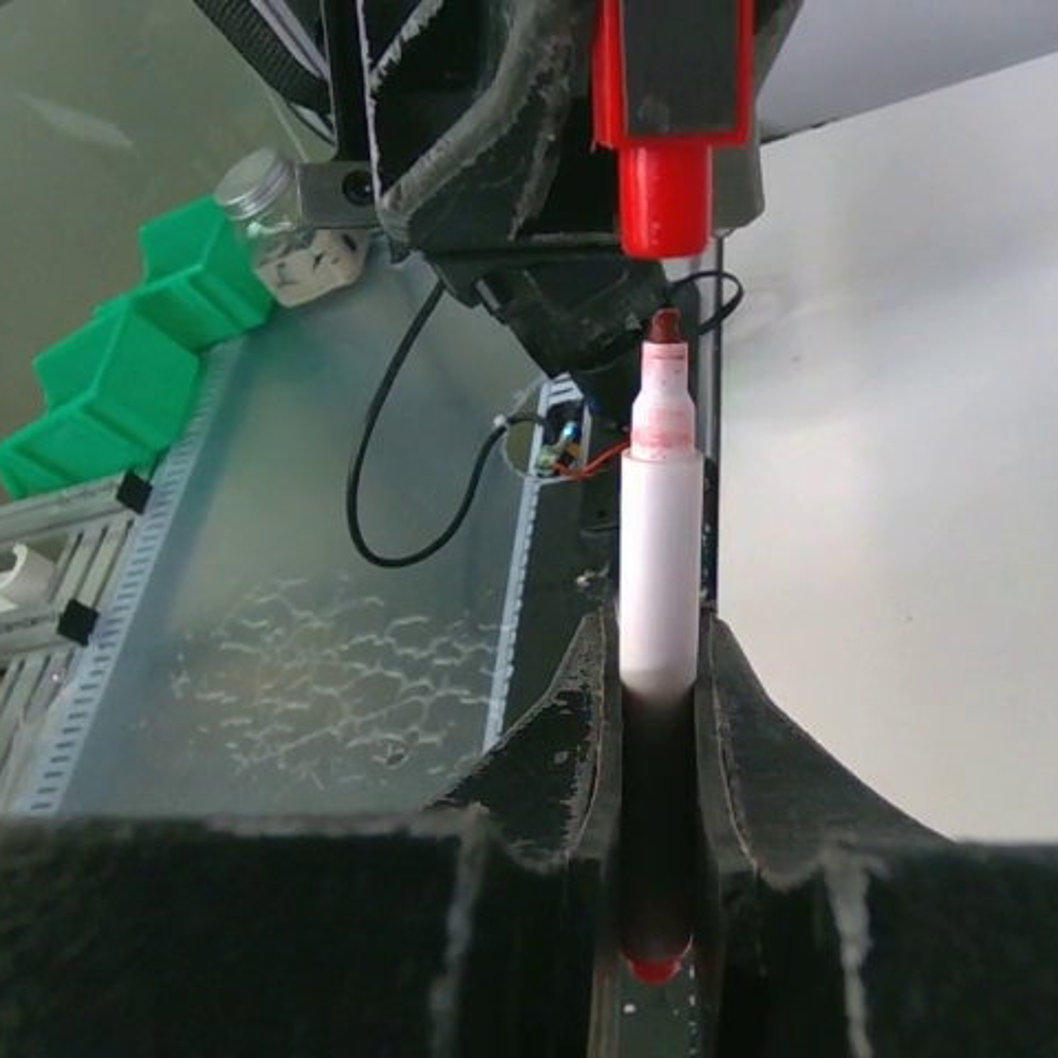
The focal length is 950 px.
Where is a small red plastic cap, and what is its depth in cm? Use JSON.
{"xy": [662, 166], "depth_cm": 8.5}
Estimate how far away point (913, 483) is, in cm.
51.1
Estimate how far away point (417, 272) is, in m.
0.81
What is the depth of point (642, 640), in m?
0.11
